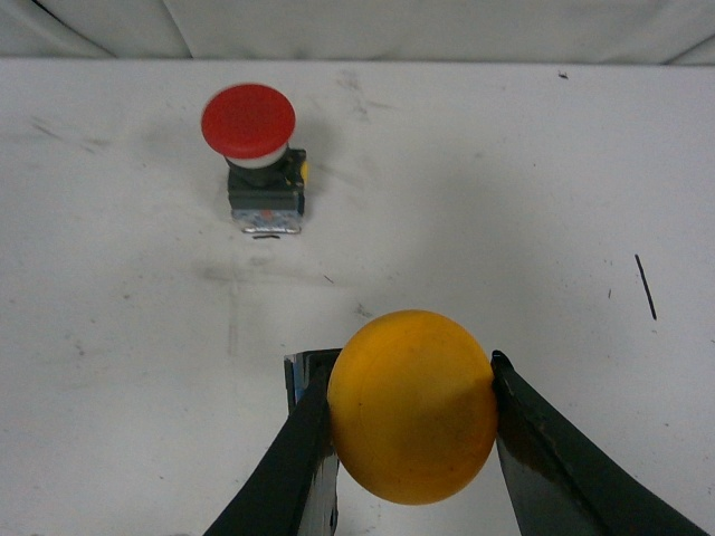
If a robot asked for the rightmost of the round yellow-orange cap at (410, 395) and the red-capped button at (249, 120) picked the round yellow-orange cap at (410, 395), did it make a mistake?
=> no
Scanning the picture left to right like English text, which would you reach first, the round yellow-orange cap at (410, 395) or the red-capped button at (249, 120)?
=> the red-capped button
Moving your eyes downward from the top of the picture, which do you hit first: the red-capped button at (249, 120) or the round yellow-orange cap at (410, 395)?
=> the red-capped button
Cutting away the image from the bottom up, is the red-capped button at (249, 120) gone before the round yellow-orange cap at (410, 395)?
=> no
